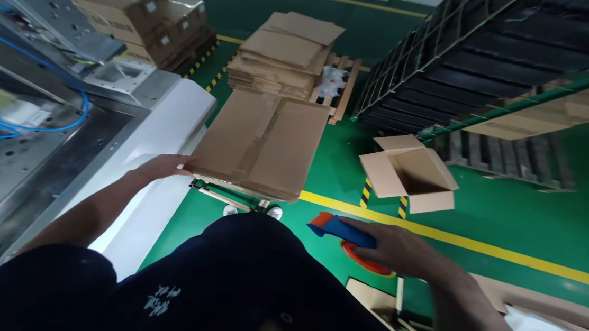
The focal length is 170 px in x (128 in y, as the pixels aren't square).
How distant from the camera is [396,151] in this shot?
5.297 ft

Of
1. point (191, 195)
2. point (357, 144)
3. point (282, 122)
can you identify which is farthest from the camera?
point (357, 144)

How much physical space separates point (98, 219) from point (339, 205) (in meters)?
1.69

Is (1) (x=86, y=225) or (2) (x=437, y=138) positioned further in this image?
(2) (x=437, y=138)

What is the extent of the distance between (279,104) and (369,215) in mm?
1459

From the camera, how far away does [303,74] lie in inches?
56.75

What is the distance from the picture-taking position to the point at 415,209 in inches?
64.45

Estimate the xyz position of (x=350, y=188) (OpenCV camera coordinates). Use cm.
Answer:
(50.0, 28.2, 181.1)

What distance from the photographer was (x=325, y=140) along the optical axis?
6.251ft

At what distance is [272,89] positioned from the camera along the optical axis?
4.732 ft

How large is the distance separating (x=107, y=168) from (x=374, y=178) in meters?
1.68

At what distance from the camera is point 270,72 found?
4.527 ft

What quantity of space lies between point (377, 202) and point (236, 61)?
2.17 meters

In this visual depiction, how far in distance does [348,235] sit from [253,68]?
1.69m

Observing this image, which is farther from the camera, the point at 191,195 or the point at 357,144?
the point at 357,144

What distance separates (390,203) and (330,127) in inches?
44.98

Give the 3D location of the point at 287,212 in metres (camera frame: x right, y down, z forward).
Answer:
(-0.075, 0.533, 1.475)

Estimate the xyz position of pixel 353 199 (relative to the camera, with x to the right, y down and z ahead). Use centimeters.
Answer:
(51.1, 41.5, 177.9)

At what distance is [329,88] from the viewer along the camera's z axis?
5.636 feet

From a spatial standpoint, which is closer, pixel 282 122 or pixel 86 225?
pixel 86 225

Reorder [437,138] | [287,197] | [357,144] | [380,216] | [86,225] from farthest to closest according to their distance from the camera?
[437,138] → [357,144] → [380,216] → [287,197] → [86,225]

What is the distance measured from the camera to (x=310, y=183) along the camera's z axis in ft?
5.62

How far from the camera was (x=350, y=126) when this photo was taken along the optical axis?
1.97 metres
